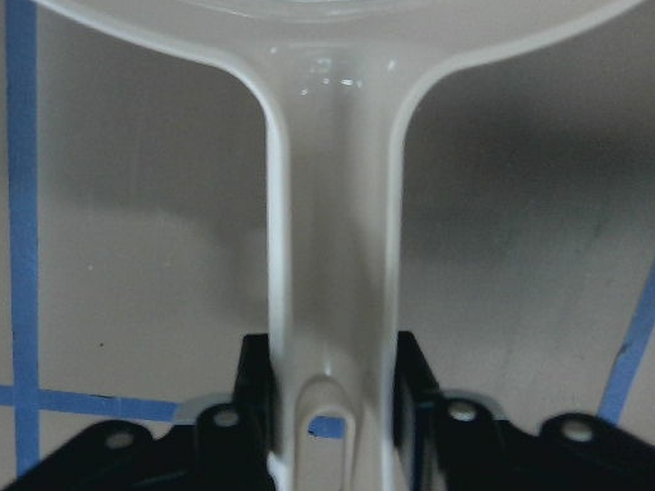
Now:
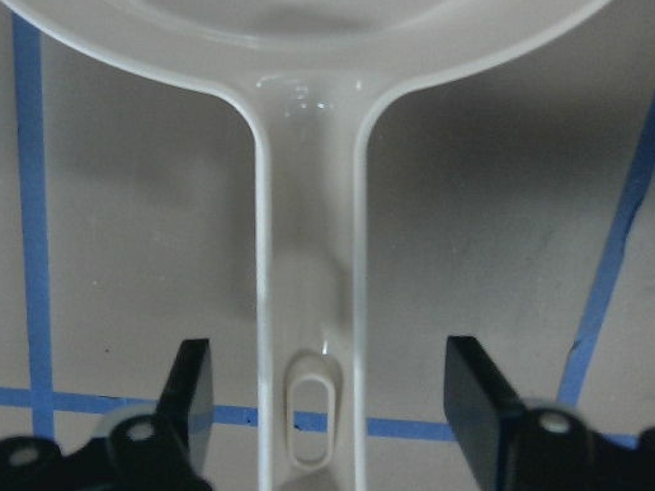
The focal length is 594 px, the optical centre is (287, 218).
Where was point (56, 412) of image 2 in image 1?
[42, 412]
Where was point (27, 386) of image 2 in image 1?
[9, 382]
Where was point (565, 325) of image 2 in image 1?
[613, 327]
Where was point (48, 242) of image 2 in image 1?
[36, 223]
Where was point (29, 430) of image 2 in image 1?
[11, 431]
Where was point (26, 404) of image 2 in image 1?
[7, 402]
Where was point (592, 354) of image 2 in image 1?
[640, 360]
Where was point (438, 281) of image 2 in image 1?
[474, 275]
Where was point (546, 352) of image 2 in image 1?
[590, 356]
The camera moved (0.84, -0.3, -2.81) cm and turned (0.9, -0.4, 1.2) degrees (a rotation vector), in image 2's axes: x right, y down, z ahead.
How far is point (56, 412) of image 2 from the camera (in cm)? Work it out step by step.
Match in image 1: (42, 412)
Lens distortion: small
Without the rotation = (42, 412) rotated by (-0.9, 0.4, -1.2) degrees = (50, 427)
Parallax in y = 427 - 412 = 15 px
Pixels from centre = 427 - 218 = 209 px
Depth = (focal length * move down - pixels from centre * move ahead) / parallax = (594 * (-0.3) - 209 * (-2.81)) / 15 = (-178.2 - (-587.29)) / 15 = 409.09 / 15 = 27.3 cm
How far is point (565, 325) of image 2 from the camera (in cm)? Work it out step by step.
Match in image 1: (613, 327)
Lens distortion: small
Without the rotation = (613, 327) rotated by (-0.9, 0.4, -1.2) degrees = (622, 330)
Parallax in x = 622 - 565 = 57 px
Pixels from centre = 622 - 287 = 335 px
Depth = (focal length * move right - pixels from centre * move ahead) / parallax = (594 * 0.84 - 335 * (-2.81)) / 57 = (498.96 - (-941.35)) / 57 = 1440.31 / 57 = 25.3 cm
